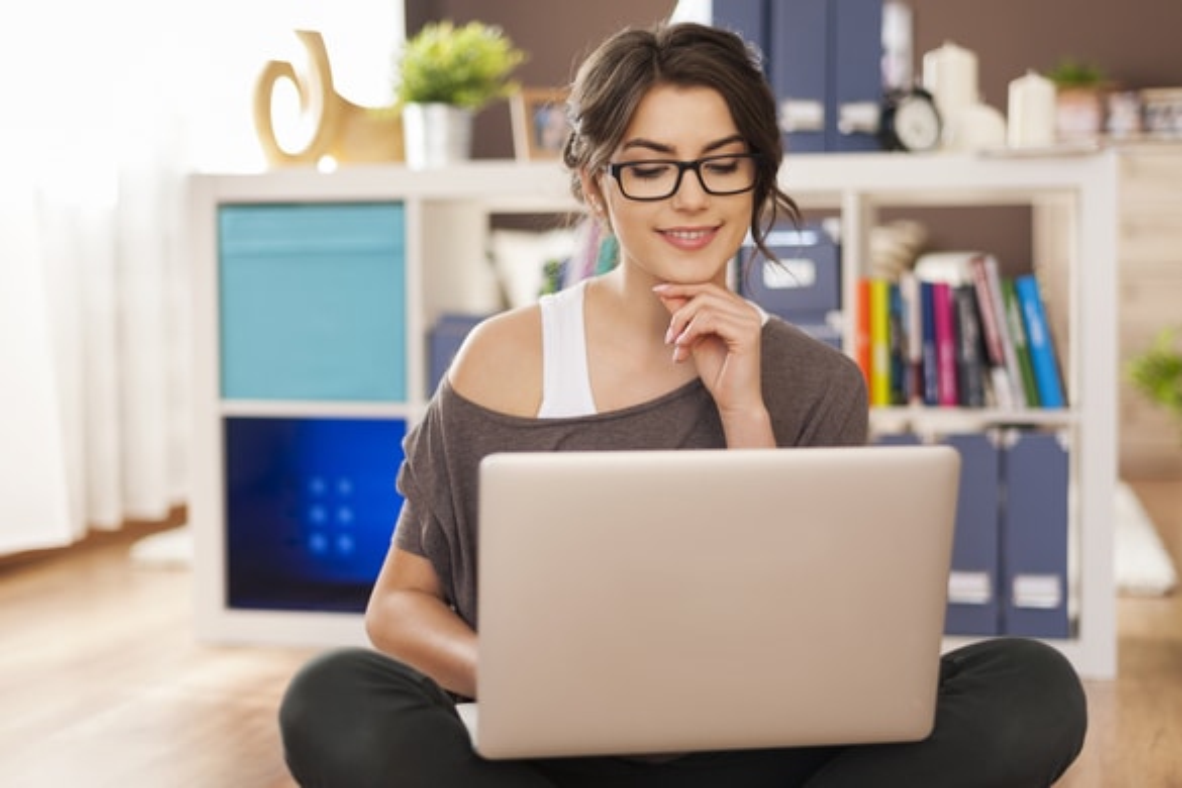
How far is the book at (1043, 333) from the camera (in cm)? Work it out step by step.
Endpoints: (1026, 275), (1055, 408)
Real span ≈ 22.7 cm
Span in pixels = √((1055 − 1026)² + (408 − 275)²) = 136 px
Focal length ≈ 1660 px
Depth = focal length × real span / span in pixels = 1660 × 22.7 / 136 = 277.1 cm
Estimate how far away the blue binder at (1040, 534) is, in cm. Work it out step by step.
Endpoints: (1036, 430), (1036, 638)
Real span ≈ 34.0 cm
Span in pixels = 638 − 430 = 208 px
Depth = focal length × real span / span in pixels = 1660 × 34.0 / 208 = 271.3 cm
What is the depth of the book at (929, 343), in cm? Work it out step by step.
Endpoints: (925, 281), (931, 405)
Real span ≈ 20.9 cm
Span in pixels = √((931 − 925)² + (405 − 281)²) = 124 px
Depth = focal length × real span / span in pixels = 1660 × 20.9 / 124 = 279.8 cm
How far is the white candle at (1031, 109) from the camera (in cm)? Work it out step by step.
Endpoints: (1032, 69), (1030, 148)
Real span ≈ 13.6 cm
Span in pixels = √((1032 − 1030)² + (148 − 69)²) = 79 px
Depth = focal length × real span / span in pixels = 1660 × 13.6 / 79 = 285.8 cm
